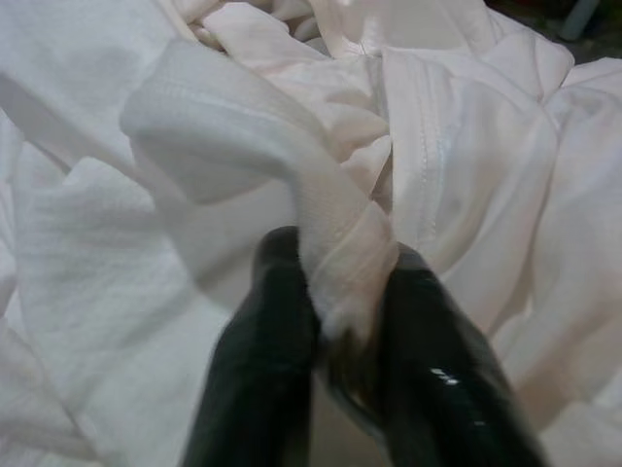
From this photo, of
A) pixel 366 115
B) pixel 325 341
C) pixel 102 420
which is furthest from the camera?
pixel 366 115

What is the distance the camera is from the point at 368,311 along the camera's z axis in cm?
6.3

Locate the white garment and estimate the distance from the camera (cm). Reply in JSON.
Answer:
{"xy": [341, 243], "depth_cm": 6.3}

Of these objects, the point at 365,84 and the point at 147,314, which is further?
the point at 365,84

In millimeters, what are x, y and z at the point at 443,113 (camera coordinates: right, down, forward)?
(40, -36, 120)

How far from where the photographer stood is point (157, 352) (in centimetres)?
9.9

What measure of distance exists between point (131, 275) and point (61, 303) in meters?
0.018

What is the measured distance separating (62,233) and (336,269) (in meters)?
0.085

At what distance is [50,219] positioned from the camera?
107mm

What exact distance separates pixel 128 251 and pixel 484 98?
0.385 ft

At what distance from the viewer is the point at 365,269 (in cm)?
6.4

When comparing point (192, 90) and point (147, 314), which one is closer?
point (192, 90)

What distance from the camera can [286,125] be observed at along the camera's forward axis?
0.070 metres

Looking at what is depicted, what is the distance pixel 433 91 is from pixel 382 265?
0.270ft

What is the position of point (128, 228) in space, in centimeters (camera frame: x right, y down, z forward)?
(-5.1, -0.1, 10.9)

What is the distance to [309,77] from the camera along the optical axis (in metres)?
0.132

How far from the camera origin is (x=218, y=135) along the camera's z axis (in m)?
0.072

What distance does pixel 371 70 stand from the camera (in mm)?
137
